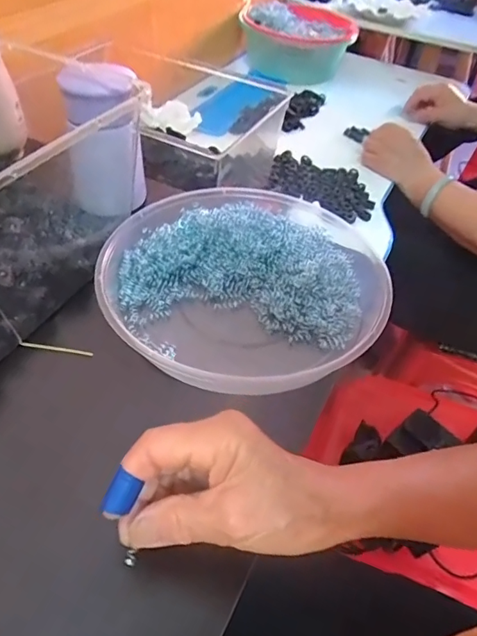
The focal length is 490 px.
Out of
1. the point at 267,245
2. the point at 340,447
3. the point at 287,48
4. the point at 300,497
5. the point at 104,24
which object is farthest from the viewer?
the point at 287,48

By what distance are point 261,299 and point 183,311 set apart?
6.7cm

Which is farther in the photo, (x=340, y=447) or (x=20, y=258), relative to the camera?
(x=340, y=447)

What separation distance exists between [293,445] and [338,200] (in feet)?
1.218

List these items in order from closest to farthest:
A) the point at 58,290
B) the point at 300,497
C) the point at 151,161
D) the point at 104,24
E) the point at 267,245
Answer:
1. the point at 300,497
2. the point at 58,290
3. the point at 267,245
4. the point at 151,161
5. the point at 104,24

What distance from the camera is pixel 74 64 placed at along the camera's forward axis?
0.398m

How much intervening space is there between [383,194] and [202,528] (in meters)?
0.615

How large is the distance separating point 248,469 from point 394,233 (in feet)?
1.808

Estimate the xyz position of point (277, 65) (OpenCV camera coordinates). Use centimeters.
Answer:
(8.3, -53.4, 104.3)

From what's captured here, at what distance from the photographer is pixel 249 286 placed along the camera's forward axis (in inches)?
17.00

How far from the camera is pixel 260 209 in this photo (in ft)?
1.553

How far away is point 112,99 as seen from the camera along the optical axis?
0.418m

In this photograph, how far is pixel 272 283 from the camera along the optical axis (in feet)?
1.410

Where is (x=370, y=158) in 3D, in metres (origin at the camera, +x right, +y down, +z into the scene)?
(0.214, -0.259, 0.798)

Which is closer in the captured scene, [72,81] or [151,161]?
[72,81]

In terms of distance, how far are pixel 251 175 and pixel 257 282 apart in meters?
0.334

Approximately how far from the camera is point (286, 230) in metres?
0.459

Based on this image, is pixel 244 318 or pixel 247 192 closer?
pixel 244 318

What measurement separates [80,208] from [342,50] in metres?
0.756

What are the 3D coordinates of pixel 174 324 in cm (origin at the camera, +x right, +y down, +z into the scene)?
(-5.2, 0.5, 40.2)

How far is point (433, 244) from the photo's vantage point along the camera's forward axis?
70.4cm

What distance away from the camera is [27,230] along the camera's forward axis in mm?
429

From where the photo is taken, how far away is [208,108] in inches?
33.57
